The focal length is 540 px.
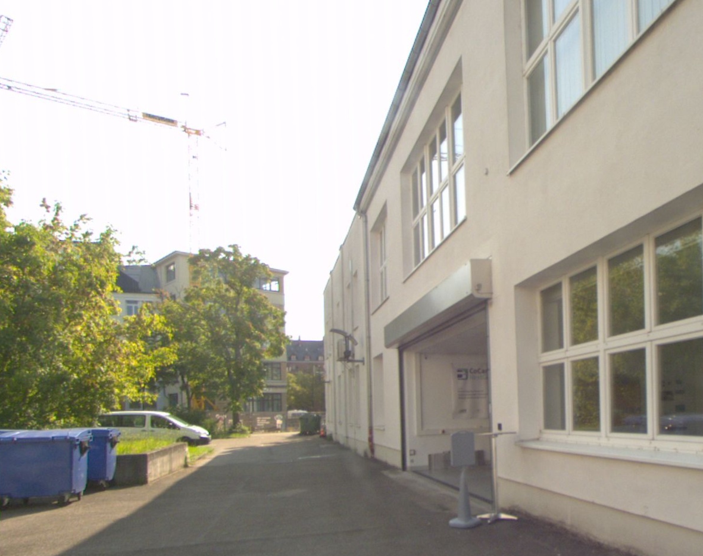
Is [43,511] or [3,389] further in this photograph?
[3,389]

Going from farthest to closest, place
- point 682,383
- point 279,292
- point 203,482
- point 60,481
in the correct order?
point 279,292 → point 203,482 → point 60,481 → point 682,383

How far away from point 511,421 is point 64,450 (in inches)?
315

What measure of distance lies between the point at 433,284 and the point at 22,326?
1037cm

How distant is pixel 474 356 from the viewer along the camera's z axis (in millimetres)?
14002

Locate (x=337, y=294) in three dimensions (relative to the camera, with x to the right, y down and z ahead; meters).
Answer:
(-0.51, 0.84, 28.36)

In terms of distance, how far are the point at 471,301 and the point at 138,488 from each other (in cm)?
939

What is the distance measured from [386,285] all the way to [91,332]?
26.4 ft

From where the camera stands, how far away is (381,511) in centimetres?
879

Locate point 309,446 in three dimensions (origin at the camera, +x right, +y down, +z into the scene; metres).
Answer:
(-1.98, 7.92, 25.98)

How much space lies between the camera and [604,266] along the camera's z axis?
5496 millimetres

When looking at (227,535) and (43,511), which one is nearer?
(227,535)

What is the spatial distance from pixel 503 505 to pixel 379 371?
36.0 ft

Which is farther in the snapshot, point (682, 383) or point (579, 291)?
point (682, 383)

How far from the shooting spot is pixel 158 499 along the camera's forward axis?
1164 centimetres

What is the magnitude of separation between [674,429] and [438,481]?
6803 mm

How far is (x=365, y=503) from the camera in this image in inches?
379

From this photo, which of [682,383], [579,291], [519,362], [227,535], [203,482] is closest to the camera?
[579,291]

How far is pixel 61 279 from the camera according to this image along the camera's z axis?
632 inches

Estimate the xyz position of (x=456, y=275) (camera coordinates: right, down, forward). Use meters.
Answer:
(1.86, -0.07, 9.55)

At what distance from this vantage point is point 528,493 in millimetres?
6216

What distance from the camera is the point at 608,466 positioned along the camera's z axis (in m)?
4.78

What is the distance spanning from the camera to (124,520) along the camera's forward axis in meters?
9.45
